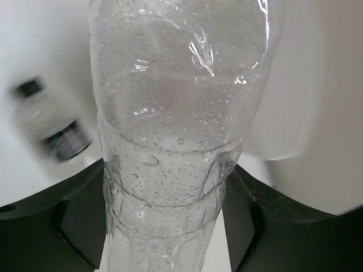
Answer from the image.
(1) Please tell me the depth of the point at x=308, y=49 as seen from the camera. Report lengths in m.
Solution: about 0.637 m
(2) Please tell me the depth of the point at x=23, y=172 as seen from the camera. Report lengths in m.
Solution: about 0.352 m
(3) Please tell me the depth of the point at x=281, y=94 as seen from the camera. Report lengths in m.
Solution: about 0.764 m
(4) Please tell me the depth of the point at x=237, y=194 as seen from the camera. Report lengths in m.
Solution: about 0.104 m
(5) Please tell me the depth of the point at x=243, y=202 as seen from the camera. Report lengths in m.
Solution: about 0.095 m
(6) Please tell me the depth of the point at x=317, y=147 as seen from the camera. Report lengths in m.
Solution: about 0.808 m
